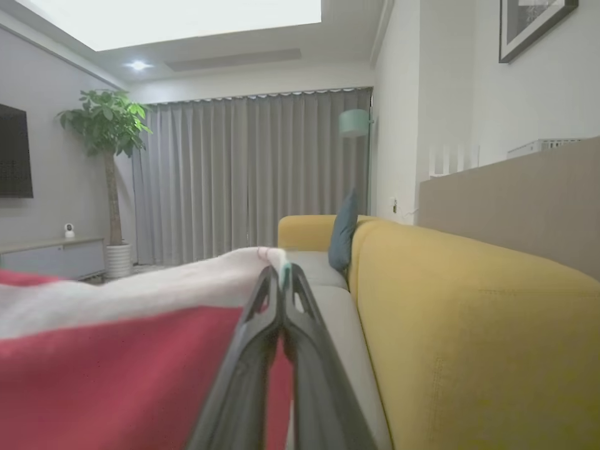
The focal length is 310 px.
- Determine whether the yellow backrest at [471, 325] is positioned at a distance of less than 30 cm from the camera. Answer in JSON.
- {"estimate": false}
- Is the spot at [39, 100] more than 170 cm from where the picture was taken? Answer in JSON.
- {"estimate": true}
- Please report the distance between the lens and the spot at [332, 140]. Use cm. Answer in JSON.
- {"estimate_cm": 381.0}
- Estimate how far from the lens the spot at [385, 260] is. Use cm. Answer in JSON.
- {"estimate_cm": 92.8}
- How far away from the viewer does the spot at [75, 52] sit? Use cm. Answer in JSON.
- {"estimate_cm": 308.2}
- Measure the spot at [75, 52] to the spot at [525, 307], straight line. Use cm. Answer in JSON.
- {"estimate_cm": 418.7}
